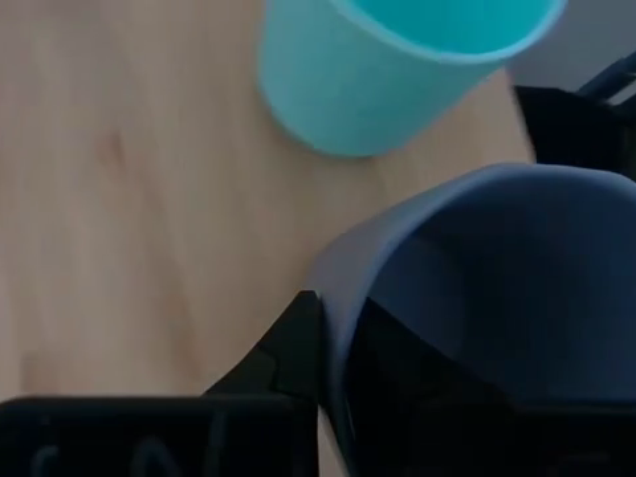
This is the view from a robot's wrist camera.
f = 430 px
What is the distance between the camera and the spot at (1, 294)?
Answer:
11.0 inches
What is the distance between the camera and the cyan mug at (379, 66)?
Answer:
5.1 inches
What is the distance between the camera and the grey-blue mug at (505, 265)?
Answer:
5.7 inches
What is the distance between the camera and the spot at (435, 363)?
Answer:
2.7 inches
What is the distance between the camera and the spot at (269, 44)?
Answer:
6.5 inches
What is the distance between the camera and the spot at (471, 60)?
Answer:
4.8 inches
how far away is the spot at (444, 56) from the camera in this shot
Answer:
4.7 inches
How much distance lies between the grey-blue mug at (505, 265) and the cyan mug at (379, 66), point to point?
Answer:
3.0 inches
